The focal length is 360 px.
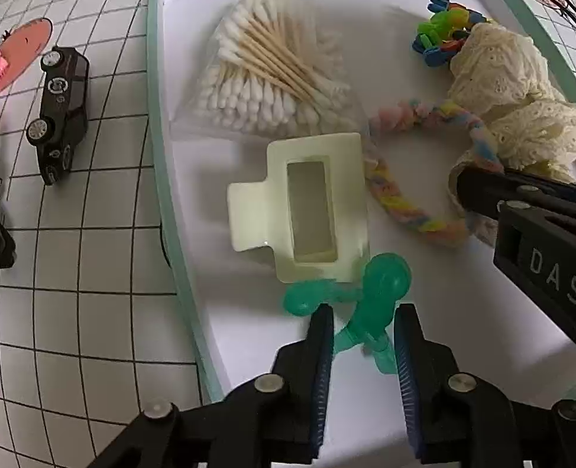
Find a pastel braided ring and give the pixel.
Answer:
(404,207)

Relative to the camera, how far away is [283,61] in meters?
0.141

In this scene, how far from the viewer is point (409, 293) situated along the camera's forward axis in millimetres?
150

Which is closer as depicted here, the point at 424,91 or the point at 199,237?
the point at 199,237

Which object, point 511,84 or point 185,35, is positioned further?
point 185,35

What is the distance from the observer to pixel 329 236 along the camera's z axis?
0.407 ft

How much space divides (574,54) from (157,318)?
34.1 cm

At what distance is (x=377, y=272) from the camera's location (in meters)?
0.108

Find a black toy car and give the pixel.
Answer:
(58,112)

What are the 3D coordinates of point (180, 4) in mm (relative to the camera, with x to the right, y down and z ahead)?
(-74, -139, 186)

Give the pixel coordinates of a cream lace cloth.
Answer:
(522, 94)

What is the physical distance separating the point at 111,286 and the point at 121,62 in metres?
0.125

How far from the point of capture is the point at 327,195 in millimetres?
121

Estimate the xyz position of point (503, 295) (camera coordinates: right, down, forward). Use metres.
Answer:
(0.101, 0.031, 0.149)

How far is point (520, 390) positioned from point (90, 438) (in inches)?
8.12

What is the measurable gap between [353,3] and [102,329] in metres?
0.225

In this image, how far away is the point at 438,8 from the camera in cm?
15.8

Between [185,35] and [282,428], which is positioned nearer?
[282,428]

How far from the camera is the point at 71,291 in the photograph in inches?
5.83

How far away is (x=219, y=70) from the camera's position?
14.6cm
